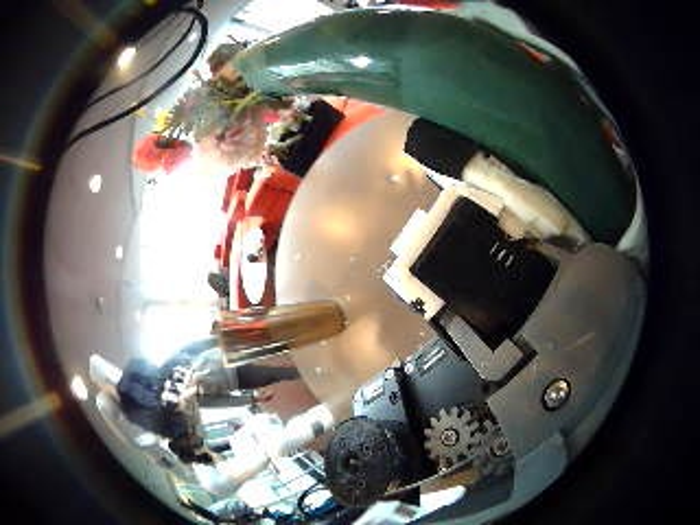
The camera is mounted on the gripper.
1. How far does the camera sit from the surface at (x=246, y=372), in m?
0.996 m
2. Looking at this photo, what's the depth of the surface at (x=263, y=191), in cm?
139.1 cm
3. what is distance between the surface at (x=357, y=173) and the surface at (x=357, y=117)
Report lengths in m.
0.435 m
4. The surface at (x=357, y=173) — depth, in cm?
39.3 cm
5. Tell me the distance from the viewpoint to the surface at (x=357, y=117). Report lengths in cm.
57.3 cm
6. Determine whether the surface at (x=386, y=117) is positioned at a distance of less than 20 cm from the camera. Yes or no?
No
